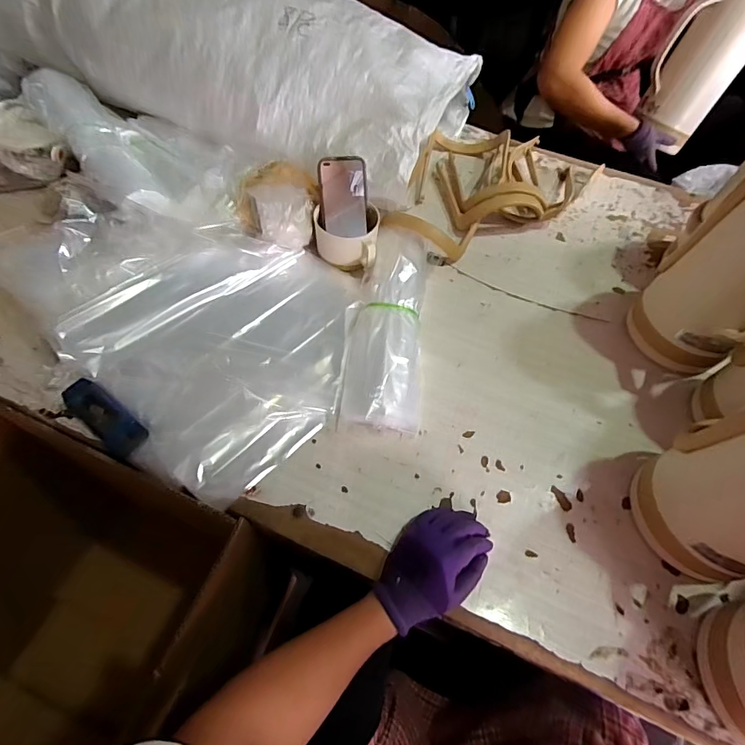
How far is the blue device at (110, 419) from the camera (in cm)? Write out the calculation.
Edges: (70, 385), (137, 449)
Real size ≈ 12.4 cm
Size in the image = √((137 − 70)² + (449 − 385)²) = 93 px
Focal length ≈ 440 px
Depth = focal length × real size / size in the image = 440 × 12.4 / 93 = 58.7 cm
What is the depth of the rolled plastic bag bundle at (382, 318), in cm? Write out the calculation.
Edges: (396, 230), (375, 428)
Real size ≈ 31.1 cm
Size in the image = √((396 − 375)² + (428 − 230)²) = 199 px
Depth = focal length × real size / size in the image = 440 × 31.1 / 199 = 68.8 cm
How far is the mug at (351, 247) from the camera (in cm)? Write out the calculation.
Edges: (312, 223), (380, 223)
Real size ≈ 11.6 cm
Size in the image = 380 − 312 = 68 px
Depth = focal length × real size / size in the image = 440 × 11.6 / 68 = 75.1 cm
